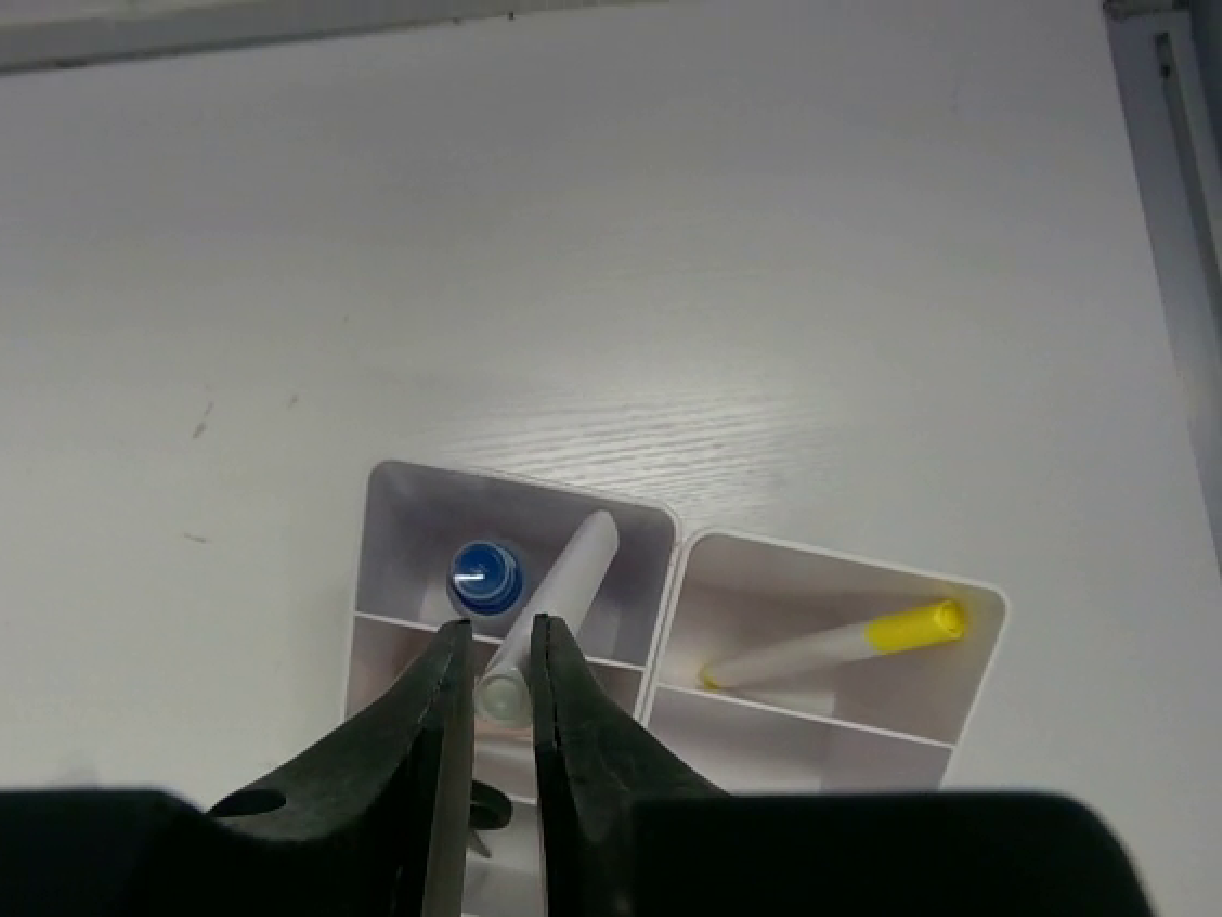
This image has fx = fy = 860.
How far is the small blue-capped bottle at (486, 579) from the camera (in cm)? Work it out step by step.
Actual size ≈ 2.4 cm
Opposite edges: (449, 579), (525, 579)
Size in the image = 525 - 449 = 76 px
Depth = focal length × actual size / size in the image = 860 × 2.4 / 76 = 27.2 cm
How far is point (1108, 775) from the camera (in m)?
0.362
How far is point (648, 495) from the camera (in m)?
0.382
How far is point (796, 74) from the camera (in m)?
0.407
